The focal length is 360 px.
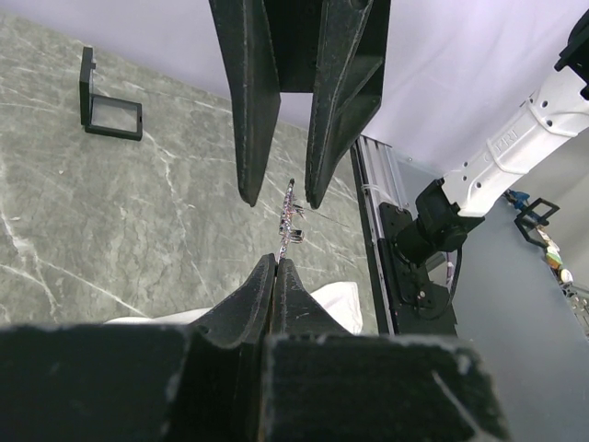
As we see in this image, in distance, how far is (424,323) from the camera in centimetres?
53.6

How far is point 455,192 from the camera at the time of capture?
489 millimetres

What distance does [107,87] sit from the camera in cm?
52.7

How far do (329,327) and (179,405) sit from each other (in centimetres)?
4.7

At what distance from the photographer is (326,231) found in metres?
0.562

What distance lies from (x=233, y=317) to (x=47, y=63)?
1.932ft

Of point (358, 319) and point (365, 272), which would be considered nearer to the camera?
point (358, 319)

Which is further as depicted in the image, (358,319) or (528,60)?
(528,60)

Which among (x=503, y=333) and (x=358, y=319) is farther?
(x=503, y=333)

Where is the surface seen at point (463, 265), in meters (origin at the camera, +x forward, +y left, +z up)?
(0.676, -0.321, -0.080)

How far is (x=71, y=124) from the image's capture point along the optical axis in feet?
1.513

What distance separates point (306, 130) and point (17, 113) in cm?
45.4

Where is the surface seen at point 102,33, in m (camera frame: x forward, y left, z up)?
(0.592, 0.317, 0.315)

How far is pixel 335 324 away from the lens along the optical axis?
82mm

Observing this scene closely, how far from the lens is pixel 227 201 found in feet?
1.661

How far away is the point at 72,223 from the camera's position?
389 millimetres

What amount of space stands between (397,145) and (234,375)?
82.3 centimetres

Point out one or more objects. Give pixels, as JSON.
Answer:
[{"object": "brooch", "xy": [285, 218]}]
